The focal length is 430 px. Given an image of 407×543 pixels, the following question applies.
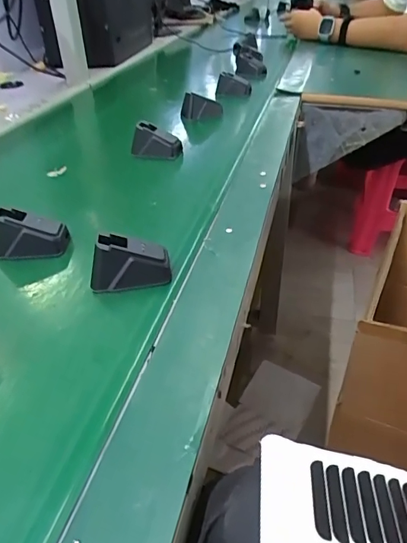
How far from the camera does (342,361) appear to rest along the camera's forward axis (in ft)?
3.93

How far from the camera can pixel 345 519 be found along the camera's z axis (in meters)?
0.21

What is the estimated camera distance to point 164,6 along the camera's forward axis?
1.85 metres

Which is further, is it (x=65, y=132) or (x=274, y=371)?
(x=274, y=371)

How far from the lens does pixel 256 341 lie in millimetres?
1299

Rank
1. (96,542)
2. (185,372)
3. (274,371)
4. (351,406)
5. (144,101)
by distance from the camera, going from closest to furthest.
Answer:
(96,542) → (185,372) → (351,406) → (144,101) → (274,371)

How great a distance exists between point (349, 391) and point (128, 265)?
1.426ft

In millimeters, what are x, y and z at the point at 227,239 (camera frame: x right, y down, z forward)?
(24, -32, 427)

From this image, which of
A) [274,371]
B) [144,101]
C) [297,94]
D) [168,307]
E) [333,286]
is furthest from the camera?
[333,286]

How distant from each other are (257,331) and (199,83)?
1051 millimetres

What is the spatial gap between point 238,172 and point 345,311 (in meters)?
0.99

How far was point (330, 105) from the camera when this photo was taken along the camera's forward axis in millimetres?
842

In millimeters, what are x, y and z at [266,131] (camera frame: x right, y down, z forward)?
(98, -217, 671)

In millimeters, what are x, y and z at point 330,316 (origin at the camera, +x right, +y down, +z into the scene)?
(419, 147, 1430)

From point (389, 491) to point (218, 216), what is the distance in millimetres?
297

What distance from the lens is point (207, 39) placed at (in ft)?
6.45

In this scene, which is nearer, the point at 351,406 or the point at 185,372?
the point at 185,372

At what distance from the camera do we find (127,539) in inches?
8.18

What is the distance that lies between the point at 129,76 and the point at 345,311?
3.150 ft

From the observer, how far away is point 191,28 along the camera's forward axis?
192.6 centimetres

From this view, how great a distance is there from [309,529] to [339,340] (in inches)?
43.85

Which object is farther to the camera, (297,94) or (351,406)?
(297,94)

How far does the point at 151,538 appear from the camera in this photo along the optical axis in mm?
209
